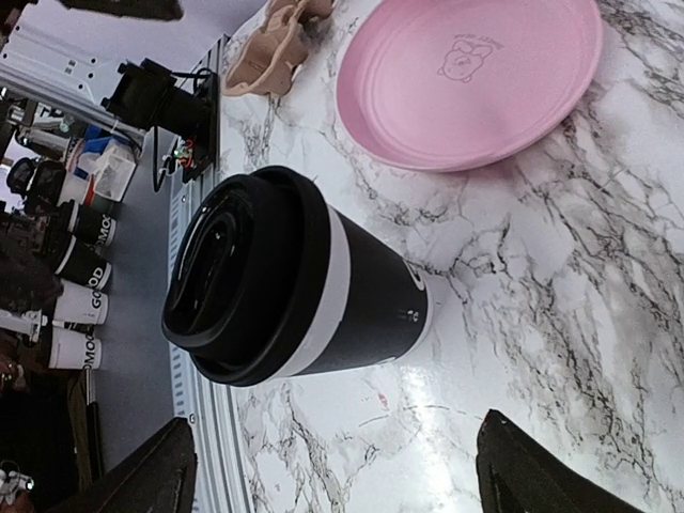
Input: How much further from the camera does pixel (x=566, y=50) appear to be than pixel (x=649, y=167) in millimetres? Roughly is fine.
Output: 32mm
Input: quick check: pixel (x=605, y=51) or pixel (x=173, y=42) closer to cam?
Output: pixel (x=605, y=51)
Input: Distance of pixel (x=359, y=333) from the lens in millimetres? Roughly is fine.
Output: 142mm
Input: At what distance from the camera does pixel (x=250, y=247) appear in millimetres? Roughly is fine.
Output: 113mm
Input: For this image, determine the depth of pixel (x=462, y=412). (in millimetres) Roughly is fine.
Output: 177mm
